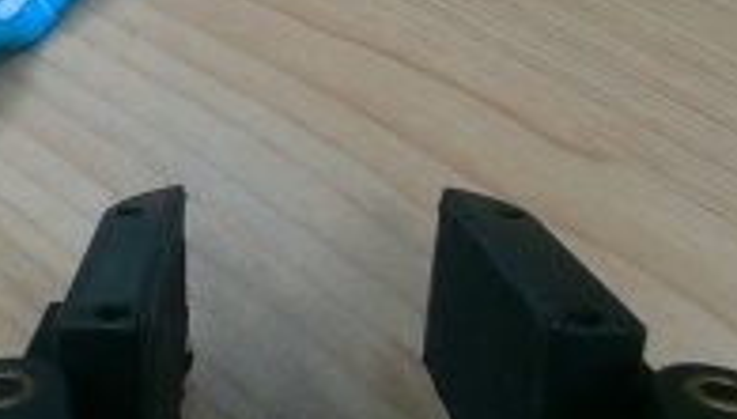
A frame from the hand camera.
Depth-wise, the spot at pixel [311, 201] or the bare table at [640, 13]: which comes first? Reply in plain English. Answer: Between the bare table at [640, 13] and the spot at pixel [311, 201], the nearer to the camera turns out to be the spot at pixel [311, 201].
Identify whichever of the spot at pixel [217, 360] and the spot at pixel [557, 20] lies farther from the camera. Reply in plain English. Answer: Of the two, the spot at pixel [217, 360] and the spot at pixel [557, 20], the farther is the spot at pixel [557, 20].
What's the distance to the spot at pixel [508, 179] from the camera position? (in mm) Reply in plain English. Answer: The range from the camera to the spot at pixel [508, 179] is 138 mm.
